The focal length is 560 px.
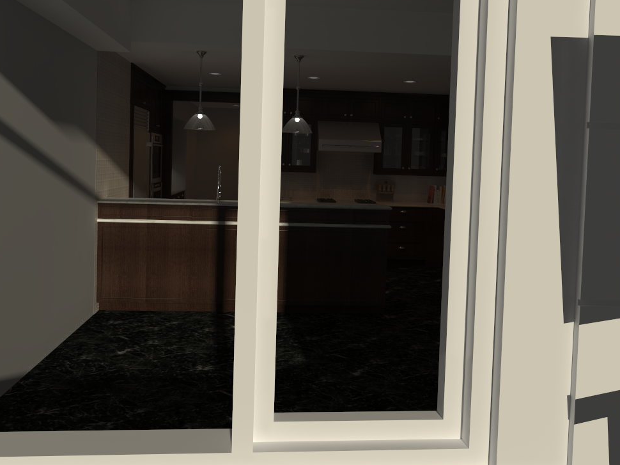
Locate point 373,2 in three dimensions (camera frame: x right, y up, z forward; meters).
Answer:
(0.58, 2.11, 5.02)

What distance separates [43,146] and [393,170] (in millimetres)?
5578

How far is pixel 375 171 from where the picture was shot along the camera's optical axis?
28.5 feet

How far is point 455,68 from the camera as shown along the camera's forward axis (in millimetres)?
1755

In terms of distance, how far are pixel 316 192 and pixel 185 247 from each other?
366 centimetres

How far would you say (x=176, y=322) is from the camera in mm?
5305

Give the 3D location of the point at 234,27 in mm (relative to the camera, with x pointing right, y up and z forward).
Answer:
(-712, 1940, 5198)

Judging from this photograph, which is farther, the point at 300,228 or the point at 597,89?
the point at 300,228

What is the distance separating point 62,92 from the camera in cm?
435

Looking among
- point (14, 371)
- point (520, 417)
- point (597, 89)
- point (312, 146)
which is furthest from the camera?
point (312, 146)

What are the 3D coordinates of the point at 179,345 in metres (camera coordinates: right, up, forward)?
(-1.06, -0.91, 4.67)

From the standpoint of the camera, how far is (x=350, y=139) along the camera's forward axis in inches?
323

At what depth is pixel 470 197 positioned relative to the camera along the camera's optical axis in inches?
70.6

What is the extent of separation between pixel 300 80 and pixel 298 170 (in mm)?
1505

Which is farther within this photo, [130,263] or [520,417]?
[130,263]

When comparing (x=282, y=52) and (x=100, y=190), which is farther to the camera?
(x=100, y=190)

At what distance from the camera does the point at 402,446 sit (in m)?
1.83

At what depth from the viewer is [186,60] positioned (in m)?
6.11

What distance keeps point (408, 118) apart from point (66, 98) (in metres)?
5.37

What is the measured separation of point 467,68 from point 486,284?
2.21 ft

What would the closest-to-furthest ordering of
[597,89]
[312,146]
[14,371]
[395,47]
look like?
[597,89]
[14,371]
[395,47]
[312,146]

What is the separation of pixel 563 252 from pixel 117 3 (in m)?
4.29

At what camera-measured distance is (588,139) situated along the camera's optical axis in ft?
5.46
